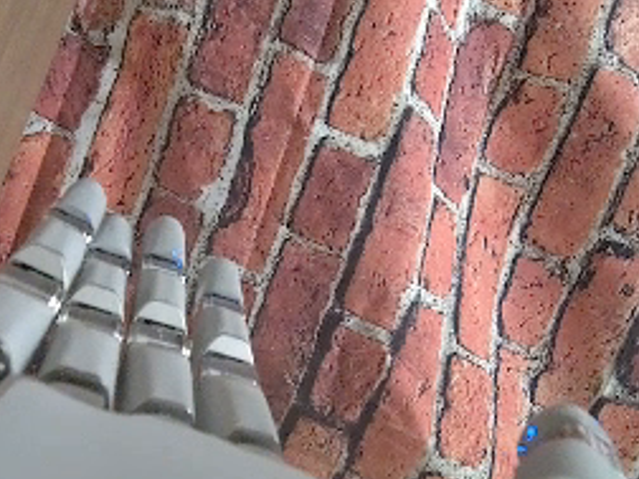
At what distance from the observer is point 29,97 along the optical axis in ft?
1.503

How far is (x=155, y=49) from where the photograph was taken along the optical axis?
535 mm

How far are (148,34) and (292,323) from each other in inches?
11.54

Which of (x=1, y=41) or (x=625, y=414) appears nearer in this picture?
(x=1, y=41)

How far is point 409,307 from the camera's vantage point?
0.564 metres

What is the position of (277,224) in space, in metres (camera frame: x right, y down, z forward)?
(-0.044, -0.013, 0.542)

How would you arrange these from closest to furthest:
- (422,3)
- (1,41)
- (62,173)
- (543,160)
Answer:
(1,41) → (62,173) → (422,3) → (543,160)

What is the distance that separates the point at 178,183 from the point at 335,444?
0.945 feet

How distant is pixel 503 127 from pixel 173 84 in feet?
1.169

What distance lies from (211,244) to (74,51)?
222 millimetres

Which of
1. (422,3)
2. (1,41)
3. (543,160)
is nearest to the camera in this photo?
(1,41)

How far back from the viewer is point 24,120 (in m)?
0.466

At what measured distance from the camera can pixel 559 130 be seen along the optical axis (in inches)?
25.88

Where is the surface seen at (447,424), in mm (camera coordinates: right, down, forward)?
(120, 170, 578)

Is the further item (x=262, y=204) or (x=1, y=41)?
(x=262, y=204)

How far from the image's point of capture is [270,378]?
21.66 inches

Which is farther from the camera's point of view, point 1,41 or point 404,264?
point 404,264

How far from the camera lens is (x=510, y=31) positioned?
666mm

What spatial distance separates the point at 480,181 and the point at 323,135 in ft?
0.659

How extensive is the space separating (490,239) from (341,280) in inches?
7.72

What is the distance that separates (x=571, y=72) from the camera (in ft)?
2.151

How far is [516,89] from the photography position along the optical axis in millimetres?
662

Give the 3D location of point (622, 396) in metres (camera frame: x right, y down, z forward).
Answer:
(0.315, 0.159, 0.669)
